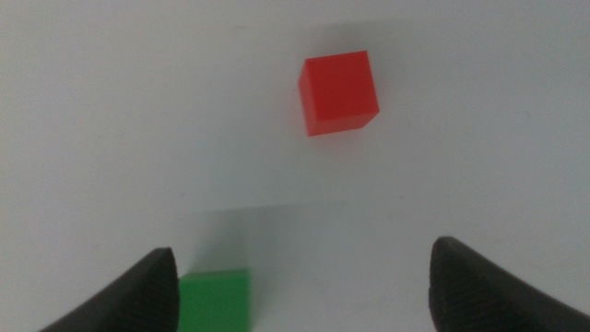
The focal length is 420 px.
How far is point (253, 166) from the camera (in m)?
0.343
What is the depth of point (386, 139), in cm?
35.7
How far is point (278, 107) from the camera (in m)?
0.353
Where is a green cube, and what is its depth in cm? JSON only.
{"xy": [214, 297], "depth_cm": 27.6}
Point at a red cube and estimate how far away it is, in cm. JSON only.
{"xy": [340, 92], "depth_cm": 30.8}
